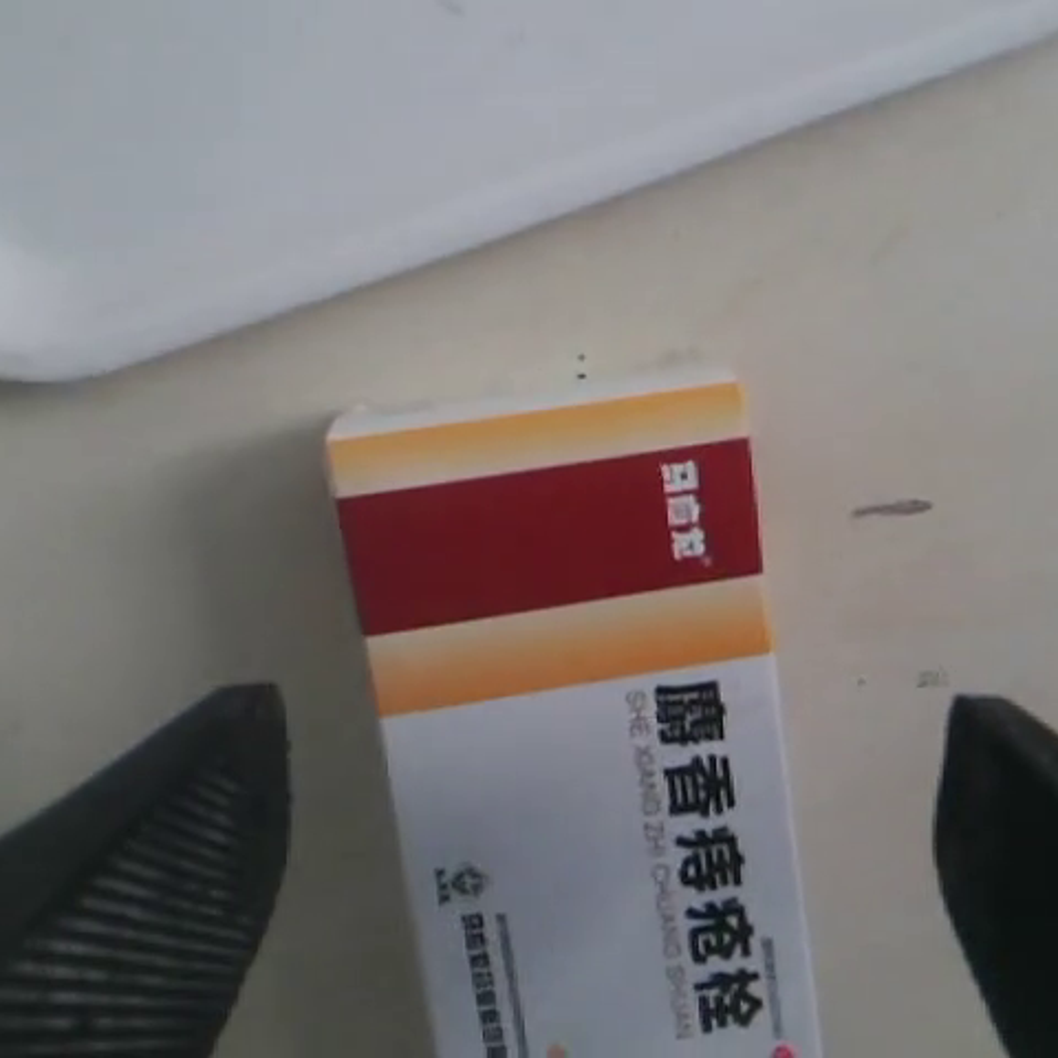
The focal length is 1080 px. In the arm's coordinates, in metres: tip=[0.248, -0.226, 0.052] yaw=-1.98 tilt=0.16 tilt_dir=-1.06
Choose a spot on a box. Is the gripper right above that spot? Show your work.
Box: at (556, 556)
Going straight down, the gripper lands at: (605, 648)
Gap right in the image ≈ -0.006 m
Gap up in the image ≈ 0.012 m
Image right, in the arm's axes = (cos(yaw), sin(yaw)) = (cos(-1.98), sin(-1.98)) = (-0.398, -0.917)
Image up, in the arm's axes = (-sin(yaw), cos(yaw)) = (0.917, -0.398)
Move = gap right × image right + gap up × image up = -0.006 × (-0.398, -0.917) + 0.012 × (0.917, -0.398) = (0.013, 0.001) m
Goal = tip + move = (0.248, -0.226) + (0.013, 0.001) = (0.261, -0.225) m
Length of the move = √(0.013² + 0.001²) = 0.013 m
Lined up (within 0.02 m)? 0.013 < 0.02, so yes
